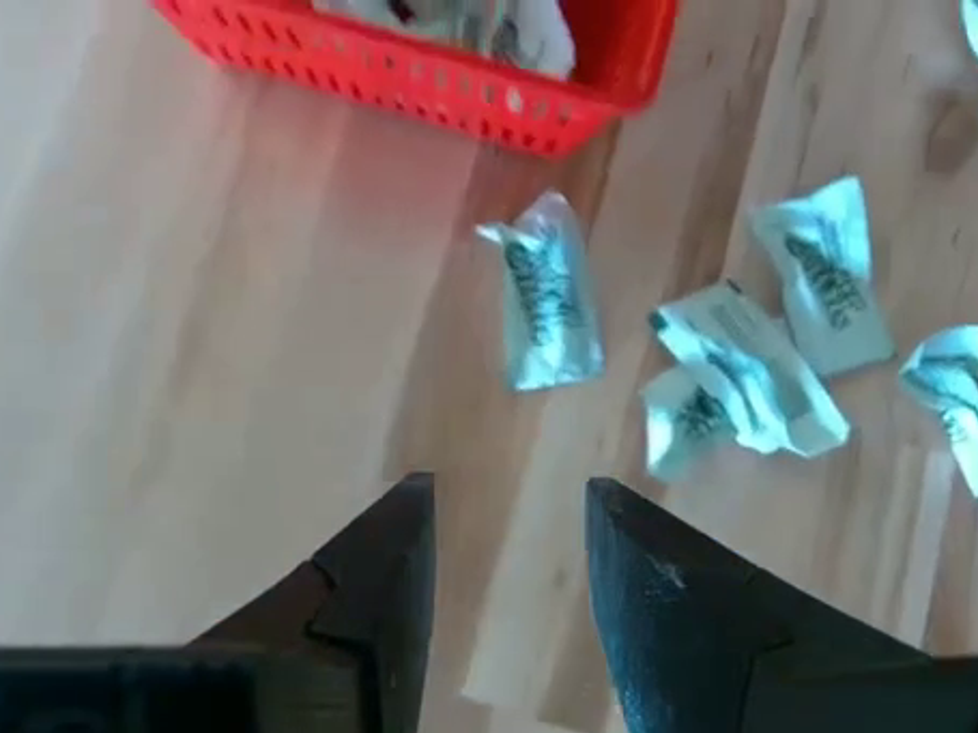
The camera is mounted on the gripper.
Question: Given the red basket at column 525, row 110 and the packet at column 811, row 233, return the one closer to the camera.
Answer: From the camera's viewpoint, the closer of the red basket at column 525, row 110 and the packet at column 811, row 233 is the red basket.

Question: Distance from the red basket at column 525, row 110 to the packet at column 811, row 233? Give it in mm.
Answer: The distance from the packet at column 811, row 233 to the red basket at column 525, row 110 is 106 millimetres.

